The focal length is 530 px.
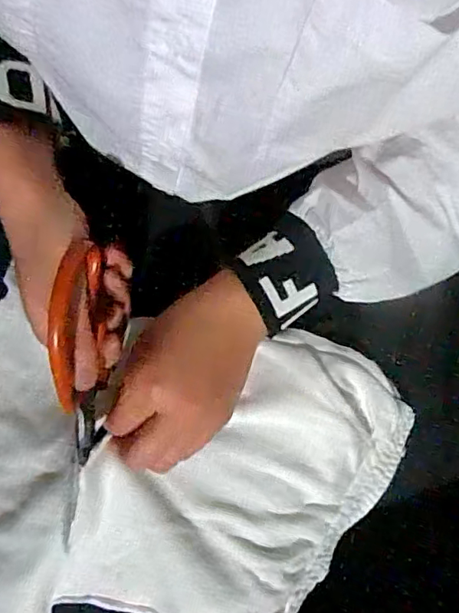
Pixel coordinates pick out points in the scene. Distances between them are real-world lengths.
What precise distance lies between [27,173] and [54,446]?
18.8 centimetres

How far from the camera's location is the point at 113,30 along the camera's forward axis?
0.874 feet

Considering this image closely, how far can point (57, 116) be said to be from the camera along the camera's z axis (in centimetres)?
36.0

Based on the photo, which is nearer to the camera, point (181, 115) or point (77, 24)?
point (77, 24)

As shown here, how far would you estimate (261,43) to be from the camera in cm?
25.8

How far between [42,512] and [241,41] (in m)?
0.32

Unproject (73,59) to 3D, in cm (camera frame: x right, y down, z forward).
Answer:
(-7.8, -12.3, 28.1)

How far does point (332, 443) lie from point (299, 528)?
7.3 centimetres

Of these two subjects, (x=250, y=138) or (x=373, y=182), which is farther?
(x=373, y=182)

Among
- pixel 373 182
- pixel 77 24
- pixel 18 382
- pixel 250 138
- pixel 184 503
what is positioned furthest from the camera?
pixel 18 382

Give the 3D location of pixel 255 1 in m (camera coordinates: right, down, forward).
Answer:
(0.012, -0.134, 0.245)

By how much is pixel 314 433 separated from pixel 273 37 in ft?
0.90

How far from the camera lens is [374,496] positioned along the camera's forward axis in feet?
1.53

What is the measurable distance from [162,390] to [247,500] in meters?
0.14

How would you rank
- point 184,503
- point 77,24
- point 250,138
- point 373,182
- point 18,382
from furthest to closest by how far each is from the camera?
point 18,382 → point 184,503 → point 373,182 → point 250,138 → point 77,24

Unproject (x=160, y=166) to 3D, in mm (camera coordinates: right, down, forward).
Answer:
(-44, -90, 358)

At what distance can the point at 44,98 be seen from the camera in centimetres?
35.2

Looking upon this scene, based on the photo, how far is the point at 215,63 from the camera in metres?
0.27

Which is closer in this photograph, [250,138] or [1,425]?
[250,138]

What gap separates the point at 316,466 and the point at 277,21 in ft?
1.01

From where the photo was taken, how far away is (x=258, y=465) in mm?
402

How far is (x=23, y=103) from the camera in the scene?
34.0 cm

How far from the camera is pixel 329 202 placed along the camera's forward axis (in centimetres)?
35.0
